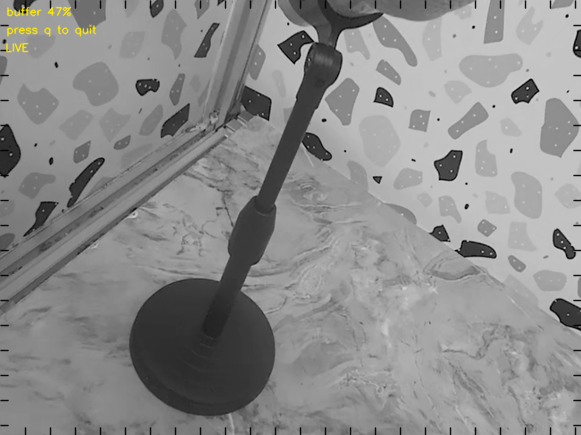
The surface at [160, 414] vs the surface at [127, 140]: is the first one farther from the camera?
no
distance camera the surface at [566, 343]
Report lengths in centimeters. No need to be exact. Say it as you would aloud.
sixty-one centimetres
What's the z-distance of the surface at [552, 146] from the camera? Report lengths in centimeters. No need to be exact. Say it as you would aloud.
fifty-seven centimetres
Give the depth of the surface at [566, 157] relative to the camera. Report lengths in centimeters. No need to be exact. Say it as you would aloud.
fifty-seven centimetres
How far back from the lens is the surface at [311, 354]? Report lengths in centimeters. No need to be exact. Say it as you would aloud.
forty-six centimetres
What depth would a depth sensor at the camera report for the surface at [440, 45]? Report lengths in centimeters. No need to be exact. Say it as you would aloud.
fifty-eight centimetres
